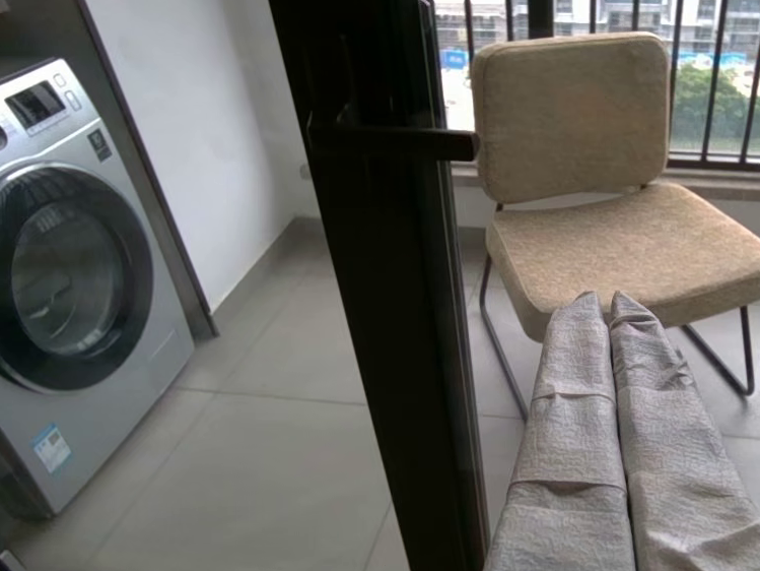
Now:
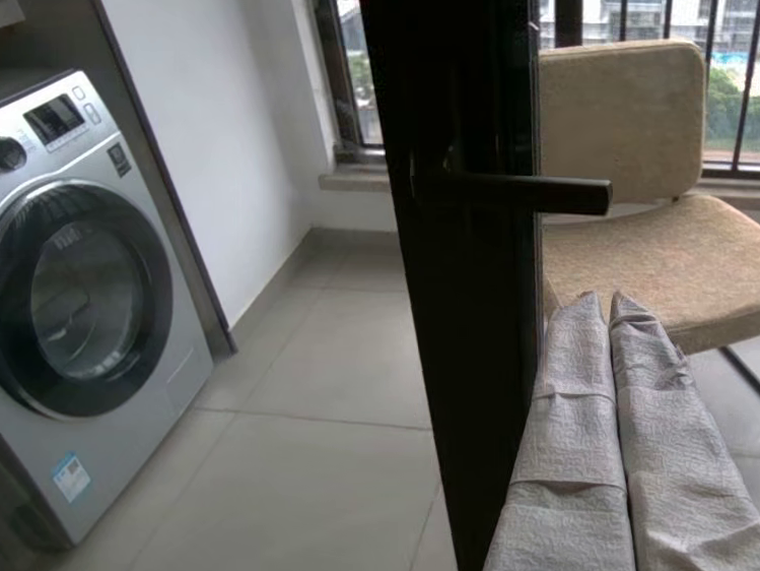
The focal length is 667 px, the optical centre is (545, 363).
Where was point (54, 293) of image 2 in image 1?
[37, 275]
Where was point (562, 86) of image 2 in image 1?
[527, 77]
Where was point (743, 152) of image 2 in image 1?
[712, 144]
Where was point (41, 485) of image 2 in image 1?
[22, 455]
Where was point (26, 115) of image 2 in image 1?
[8, 100]
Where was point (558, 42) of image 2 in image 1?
[529, 35]
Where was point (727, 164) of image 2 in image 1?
[696, 154]
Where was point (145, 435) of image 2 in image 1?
[126, 412]
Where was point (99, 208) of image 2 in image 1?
[81, 192]
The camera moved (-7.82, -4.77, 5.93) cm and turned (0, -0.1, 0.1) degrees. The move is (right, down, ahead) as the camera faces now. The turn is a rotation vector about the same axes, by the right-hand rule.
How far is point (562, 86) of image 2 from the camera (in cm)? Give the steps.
Same point in image 1: (527, 77)
Lens distortion: small
Without the rotation = (527, 77) rotated by (0, 0.1, -0.1) degrees = (528, 77)
Disparity in x = 528 - 562 = -34 px
Pixels from centre = 528 - 545 = -17 px
Depth = (focal length * move right - pixels from centre * move ahead) / disparity = (667 * (-7.82) - (-17) * 5.93) / (-34) = (-5215.94 - (-100.81)) / (-34) = -5115.13 / (-34) = 150.4 cm
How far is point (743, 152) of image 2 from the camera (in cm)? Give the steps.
Same point in image 1: (712, 144)
Lens distortion: small
Without the rotation = (712, 144) rotated by (0, 0.1, -0.1) degrees = (713, 144)
Disparity in x = 713 - 743 = -30 px
Pixels from centre = 713 - 545 = 168 px
Depth = (focal length * move right - pixels from centre * move ahead) / disparity = (667 * (-7.82) - 168 * 5.93) / (-30) = (-5215.94 - 996.24) / (-30) = -6212.18 / (-30) = 207.1 cm
